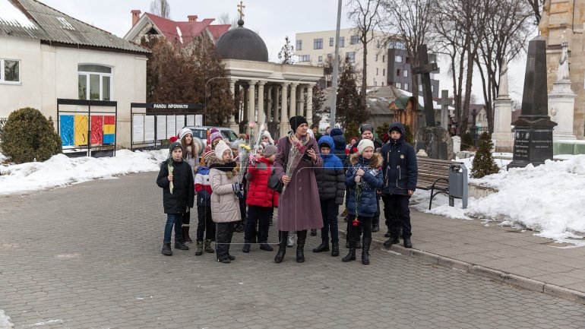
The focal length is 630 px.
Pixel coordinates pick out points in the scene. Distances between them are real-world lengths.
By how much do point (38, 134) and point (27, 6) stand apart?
1115cm

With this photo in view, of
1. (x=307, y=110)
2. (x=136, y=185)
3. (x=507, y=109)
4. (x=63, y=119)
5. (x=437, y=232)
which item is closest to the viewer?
(x=437, y=232)

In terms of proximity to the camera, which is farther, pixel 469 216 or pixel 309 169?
pixel 469 216

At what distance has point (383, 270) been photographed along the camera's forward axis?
8.44 meters

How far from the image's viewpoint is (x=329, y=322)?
6094mm

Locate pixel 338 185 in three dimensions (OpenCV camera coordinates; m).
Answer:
(0.68, 0.30, 9.34)

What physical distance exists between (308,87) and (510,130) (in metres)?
26.5

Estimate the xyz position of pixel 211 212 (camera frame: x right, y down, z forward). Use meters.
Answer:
(-1.16, 0.68, 8.98)

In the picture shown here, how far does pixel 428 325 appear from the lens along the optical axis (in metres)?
6.07

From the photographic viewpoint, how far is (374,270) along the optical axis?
8430 mm

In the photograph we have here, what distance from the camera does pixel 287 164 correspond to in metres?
8.71

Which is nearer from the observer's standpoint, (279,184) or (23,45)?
(279,184)

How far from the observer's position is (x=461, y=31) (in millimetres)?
43656

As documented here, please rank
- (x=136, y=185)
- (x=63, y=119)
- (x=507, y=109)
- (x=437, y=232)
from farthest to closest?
(x=507, y=109) > (x=63, y=119) > (x=136, y=185) > (x=437, y=232)

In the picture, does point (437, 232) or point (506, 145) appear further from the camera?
point (506, 145)

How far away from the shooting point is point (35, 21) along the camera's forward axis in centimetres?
2873

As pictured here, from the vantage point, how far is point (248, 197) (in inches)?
368

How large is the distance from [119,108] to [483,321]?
2888cm

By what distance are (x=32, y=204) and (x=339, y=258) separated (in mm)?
8368

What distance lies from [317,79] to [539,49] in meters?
37.6

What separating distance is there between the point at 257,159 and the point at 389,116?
63197mm

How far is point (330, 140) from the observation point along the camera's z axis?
31.4ft

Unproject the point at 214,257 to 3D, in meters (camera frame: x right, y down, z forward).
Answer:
(-1.13, 1.34, 9.08)
